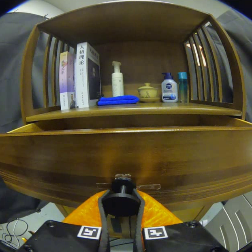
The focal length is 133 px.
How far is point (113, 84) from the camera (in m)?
0.451
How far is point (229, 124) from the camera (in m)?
0.228
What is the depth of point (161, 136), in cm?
12.5
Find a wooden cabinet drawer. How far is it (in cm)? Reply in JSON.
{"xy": [133, 158], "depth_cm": 13.5}
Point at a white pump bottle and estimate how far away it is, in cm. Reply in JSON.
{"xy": [117, 80], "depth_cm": 43.8}
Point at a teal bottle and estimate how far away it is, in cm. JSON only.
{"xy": [182, 87], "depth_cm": 41.8}
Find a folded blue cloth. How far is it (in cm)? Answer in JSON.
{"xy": [117, 100], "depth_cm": 41.0}
